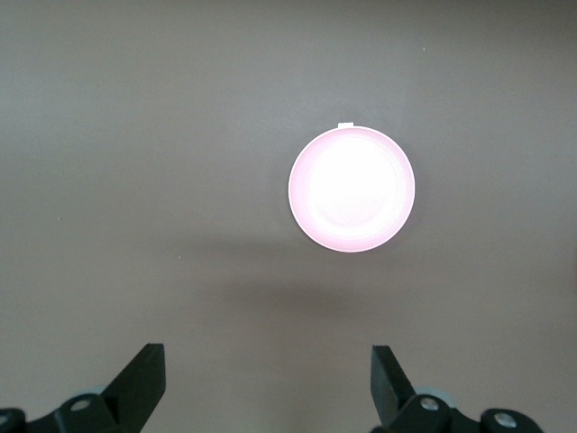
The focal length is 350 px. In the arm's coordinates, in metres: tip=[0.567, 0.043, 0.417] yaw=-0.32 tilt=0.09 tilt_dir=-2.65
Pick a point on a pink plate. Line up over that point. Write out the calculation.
Pink plate: at (352, 182)
Spot straight below the gripper: (301, 219)
Gap right in the picture: about 0.082 m
Gap up in the picture: about 0.057 m
Picture right, in the arm's axes = (cos(yaw), sin(yaw)) = (cos(-0.32), sin(-0.32)) = (0.949, -0.315)
Picture up, in the arm's axes = (-sin(yaw), cos(yaw)) = (0.315, 0.949)
Move = gap right * picture right + gap up * picture up = 0.082 * (0.949, -0.315) + 0.057 * (0.315, 0.949) = (0.096, 0.028) m
Goal = tip + move = (0.567, 0.043) + (0.096, 0.028) = (0.663, 0.071) m
Length of the move = sqrt(0.096^2 + 0.028^2) = 0.100 m
Already lined up (within 0.02 m)? 0.100 >= 0.02, so no
